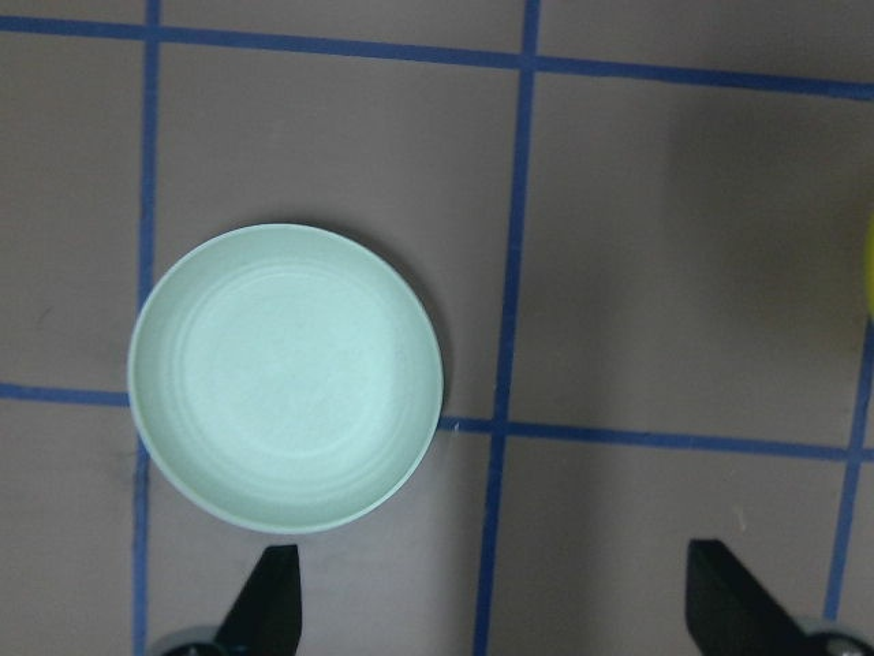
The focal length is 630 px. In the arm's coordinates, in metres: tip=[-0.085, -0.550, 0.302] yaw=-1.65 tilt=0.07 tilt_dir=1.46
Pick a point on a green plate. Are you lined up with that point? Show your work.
Green plate: pixel (287, 375)
Spot straight below the gripper: (487, 366)
Error right in the image ≈ -0.146 m
Error up in the image ≈ -0.006 m
Image right, in the arm's axes = (cos(yaw), sin(yaw)) = (cos(-1.65), sin(-1.65)) = (-0.079, -0.997)
Image up, in the arm's axes = (-sin(yaw), cos(yaw)) = (0.997, -0.079)
Move = error right × image right + error up × image up = -0.146 × (-0.079, -0.997) + (-0.006) × (0.997, -0.079) = (0.006, 0.146) m
Target = tip + move = (-0.085, -0.550) + (0.006, 0.146) = (-0.079, -0.404) m
Length of the move = √(0.006² + 0.146²) = 0.146 m
Lined up (within 0.02 m)? 0.146 ≥ 0.02, so no
